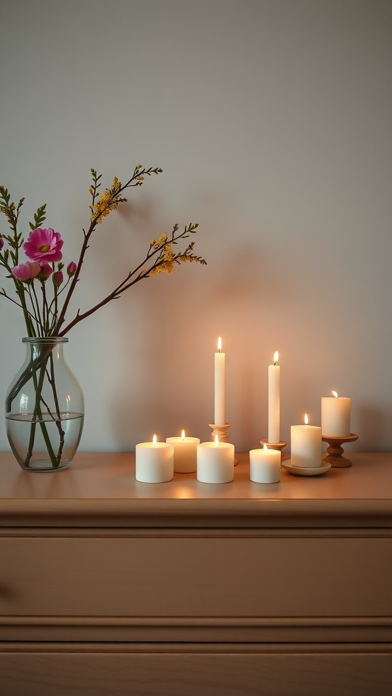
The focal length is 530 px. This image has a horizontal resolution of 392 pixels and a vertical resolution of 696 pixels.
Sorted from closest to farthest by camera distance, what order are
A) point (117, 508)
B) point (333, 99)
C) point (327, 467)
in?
1. point (117, 508)
2. point (327, 467)
3. point (333, 99)

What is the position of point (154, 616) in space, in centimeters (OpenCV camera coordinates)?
(-6, 41, 81)

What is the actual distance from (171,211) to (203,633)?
33.5 inches

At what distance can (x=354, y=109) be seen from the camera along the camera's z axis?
1.19 meters

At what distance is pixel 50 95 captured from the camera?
1.21 metres

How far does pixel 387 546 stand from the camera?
0.81 meters

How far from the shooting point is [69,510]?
80cm

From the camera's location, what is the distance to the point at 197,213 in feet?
3.93

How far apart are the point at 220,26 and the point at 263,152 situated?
301 millimetres

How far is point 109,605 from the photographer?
0.81 metres

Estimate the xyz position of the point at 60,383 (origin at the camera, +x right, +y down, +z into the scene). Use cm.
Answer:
(-26, 7, 101)

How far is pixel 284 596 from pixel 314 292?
0.66m

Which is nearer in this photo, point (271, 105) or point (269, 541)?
point (269, 541)

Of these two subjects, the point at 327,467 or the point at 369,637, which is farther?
the point at 327,467

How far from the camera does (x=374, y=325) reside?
120cm

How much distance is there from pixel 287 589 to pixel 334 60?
43.5 inches

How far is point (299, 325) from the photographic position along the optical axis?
3.95ft

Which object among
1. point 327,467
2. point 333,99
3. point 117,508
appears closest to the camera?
point 117,508

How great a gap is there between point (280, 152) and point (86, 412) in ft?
2.43

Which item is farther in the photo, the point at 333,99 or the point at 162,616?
the point at 333,99

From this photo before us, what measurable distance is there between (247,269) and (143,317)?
0.86 feet

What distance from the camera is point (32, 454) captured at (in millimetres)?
987

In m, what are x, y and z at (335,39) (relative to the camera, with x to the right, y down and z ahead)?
(0.32, -0.70, 1.19)
